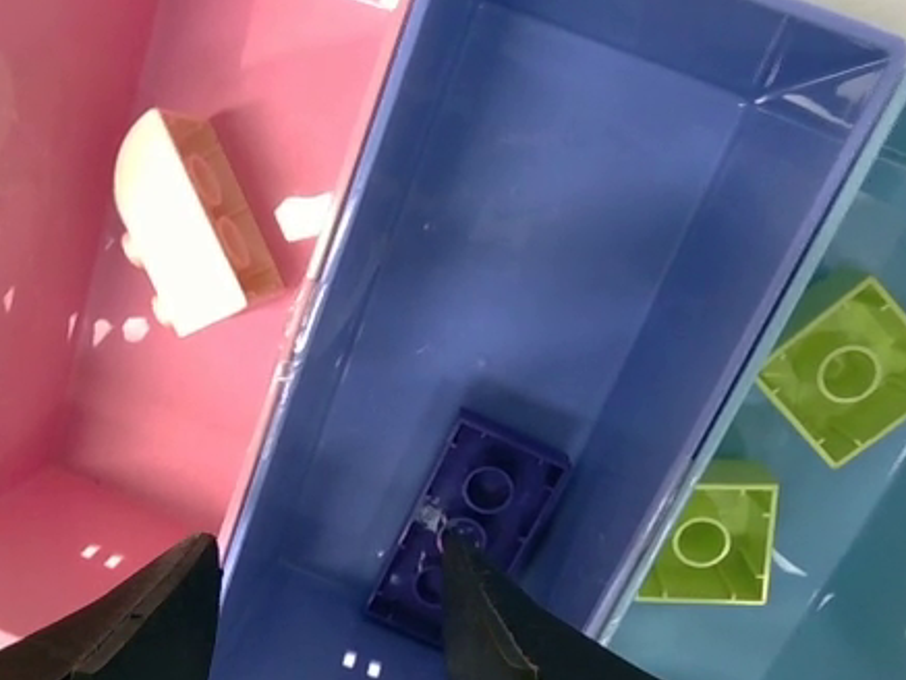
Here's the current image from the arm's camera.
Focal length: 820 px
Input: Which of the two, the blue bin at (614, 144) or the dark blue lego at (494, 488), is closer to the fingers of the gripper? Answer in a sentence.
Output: That's the dark blue lego.
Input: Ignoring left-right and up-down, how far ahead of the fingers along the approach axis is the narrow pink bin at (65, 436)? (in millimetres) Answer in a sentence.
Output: It's 75 mm.
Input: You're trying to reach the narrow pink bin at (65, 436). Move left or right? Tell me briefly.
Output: From what I can see, left.
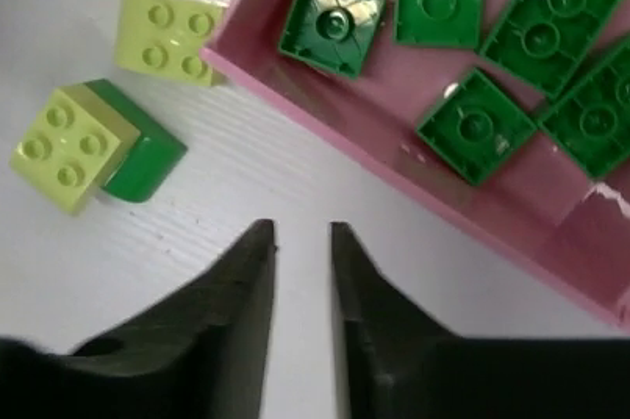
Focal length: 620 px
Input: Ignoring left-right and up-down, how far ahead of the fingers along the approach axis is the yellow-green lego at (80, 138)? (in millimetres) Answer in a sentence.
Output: It's 69 mm.
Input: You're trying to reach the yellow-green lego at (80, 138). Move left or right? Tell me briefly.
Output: From what I can see, left.
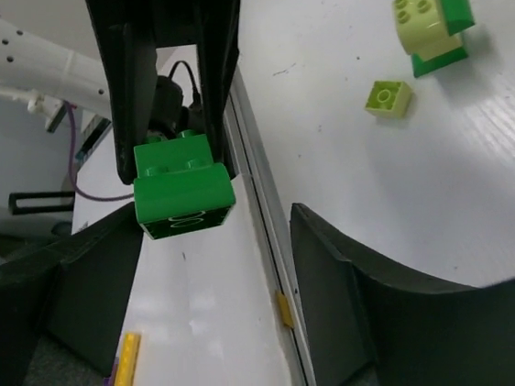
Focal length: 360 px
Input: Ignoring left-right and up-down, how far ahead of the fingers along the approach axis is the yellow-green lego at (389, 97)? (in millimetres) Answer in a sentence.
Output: It's 188 mm.
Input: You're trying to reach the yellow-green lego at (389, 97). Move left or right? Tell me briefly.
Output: From what I can see, right.
